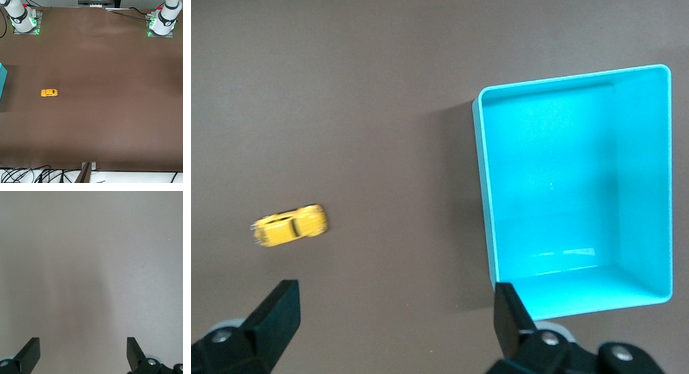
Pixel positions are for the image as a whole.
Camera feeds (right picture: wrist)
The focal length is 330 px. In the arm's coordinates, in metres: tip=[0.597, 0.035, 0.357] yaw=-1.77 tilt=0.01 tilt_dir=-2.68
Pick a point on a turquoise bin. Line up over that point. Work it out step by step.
Turquoise bin: at (486, 194)
Going straight down, the gripper lands at: (410, 177)
Error right in the picture ≈ 0.103 m
Error up in the picture ≈ -0.014 m
Picture right, in the arm's axes = (cos(yaw), sin(yaw)) = (cos(-1.77), sin(-1.77)) = (-0.198, -0.980)
Picture up, in the arm's axes = (-sin(yaw), cos(yaw)) = (0.980, -0.198)
Move = error right · picture right + error up · picture up = 0.103 · (-0.198, -0.980) + (-0.014) · (0.980, -0.198) = (-0.034, -0.098) m
Target = tip + move = (0.597, 0.035) + (-0.034, -0.098) = (0.563, -0.063) m
Distance to move = √((-0.034)² + (-0.098)²) = 0.104 m
Lined up before the move (within 0.02 m)? 0.104 ≥ 0.02, so no
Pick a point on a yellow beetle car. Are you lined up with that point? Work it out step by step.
Yellow beetle car: at (289, 227)
Going straight down, the gripper lands at: (410, 177)
Error right in the picture ≈ -0.185 m
Error up in the picture ≈ -0.069 m
Picture right, in the arm's axes = (cos(yaw), sin(yaw)) = (cos(-1.77), sin(-1.77)) = (-0.198, -0.980)
Picture up, in the arm's axes = (-sin(yaw), cos(yaw)) = (0.980, -0.198)
Move = error right · picture right + error up · picture up = -0.185 · (-0.198, -0.980) + (-0.069) · (0.980, -0.198) = (-0.031, 0.195) m
Target = tip + move = (0.597, 0.035) + (-0.031, 0.195) = (0.566, 0.230) m
Distance to move = √((-0.031)² + 0.195²) = 0.197 m
Lined up (within 0.02 m)? 0.197 ≥ 0.02, so no
